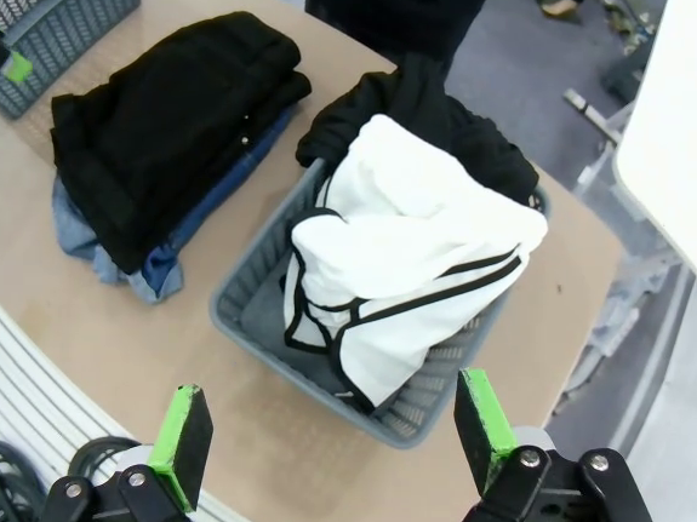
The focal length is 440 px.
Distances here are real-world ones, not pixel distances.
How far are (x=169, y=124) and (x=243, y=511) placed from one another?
1.454 ft

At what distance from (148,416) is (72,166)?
298mm

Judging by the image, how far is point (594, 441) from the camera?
4.667 ft

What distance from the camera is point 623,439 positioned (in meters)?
1.407

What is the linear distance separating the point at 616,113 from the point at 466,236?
197.4cm

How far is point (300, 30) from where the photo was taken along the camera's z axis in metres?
0.587

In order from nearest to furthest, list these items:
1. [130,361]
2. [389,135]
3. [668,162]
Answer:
1. [389,135]
2. [130,361]
3. [668,162]

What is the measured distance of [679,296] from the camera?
160.2 cm

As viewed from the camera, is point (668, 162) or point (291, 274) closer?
point (291, 274)

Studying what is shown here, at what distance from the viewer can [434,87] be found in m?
0.412

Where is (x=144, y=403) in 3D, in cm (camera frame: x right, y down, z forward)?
(-23.1, 16.0, 44.6)

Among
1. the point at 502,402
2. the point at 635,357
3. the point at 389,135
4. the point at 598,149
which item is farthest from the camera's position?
the point at 598,149

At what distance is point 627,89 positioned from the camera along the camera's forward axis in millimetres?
1760

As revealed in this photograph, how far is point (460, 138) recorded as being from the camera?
425mm

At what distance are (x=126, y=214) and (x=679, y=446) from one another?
1.733 metres

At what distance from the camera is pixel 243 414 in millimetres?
460

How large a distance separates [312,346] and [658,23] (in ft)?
9.939

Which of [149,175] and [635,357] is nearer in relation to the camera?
[149,175]

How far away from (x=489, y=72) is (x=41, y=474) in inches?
78.23

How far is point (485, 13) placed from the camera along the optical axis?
1.818 meters

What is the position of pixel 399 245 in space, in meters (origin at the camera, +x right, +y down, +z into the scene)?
(0.044, -0.014, 0.379)

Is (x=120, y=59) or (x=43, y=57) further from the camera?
(x=120, y=59)

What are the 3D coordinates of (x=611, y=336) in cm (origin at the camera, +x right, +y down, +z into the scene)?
(99.0, 27.6, 144.0)
